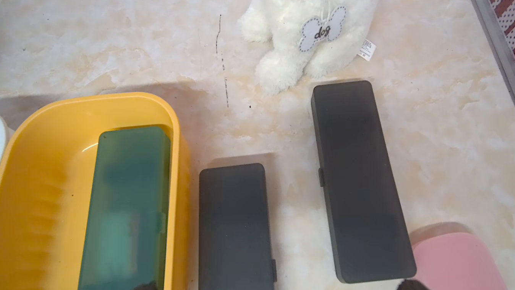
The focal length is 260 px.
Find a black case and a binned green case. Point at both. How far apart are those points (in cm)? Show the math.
Black case: at (370, 238), depth ≈ 23.9 cm
Binned green case: at (123, 262), depth ≈ 23.8 cm
Offset in the image plane ≈ 23.0 cm
Depth offset = 23.9 - 23.8 = 0.1 cm
Total distance = √(offset in the image plane² + depth offset²) = √(23.0² + 0.1²) = 23.0 cm
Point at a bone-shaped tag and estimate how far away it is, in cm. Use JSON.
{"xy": [316, 31], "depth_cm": 24.8}
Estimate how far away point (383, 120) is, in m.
0.31
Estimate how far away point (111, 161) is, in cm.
27.1
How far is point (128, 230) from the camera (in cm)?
24.8
